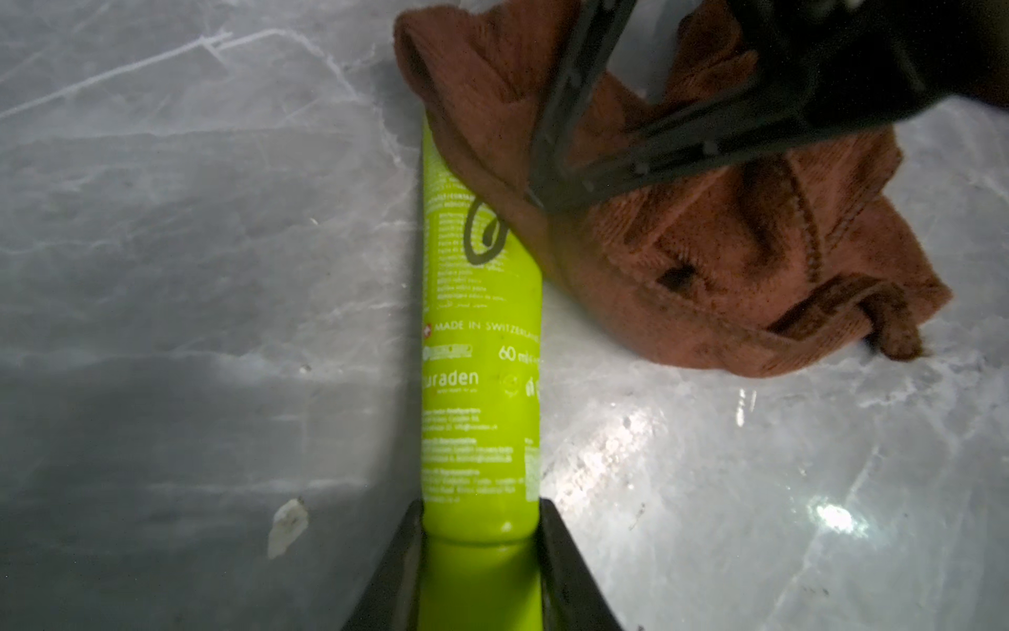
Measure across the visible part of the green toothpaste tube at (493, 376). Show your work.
Actual size ~ 3.1 cm
Edges: (422, 376), (538, 376)
Size in pixels = 538 - 422 = 116 px
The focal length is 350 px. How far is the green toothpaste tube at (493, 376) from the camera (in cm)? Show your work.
Distance = focal length * actual size / size in pixels = 350 * 3.1 / 116 = 9.4 cm
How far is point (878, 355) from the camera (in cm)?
14.0
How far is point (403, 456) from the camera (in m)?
0.10
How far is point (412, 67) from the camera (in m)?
0.10
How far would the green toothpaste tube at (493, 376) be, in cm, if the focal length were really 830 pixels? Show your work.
Distance = focal length * actual size / size in pixels = 830 * 3.1 / 116 = 22.2 cm
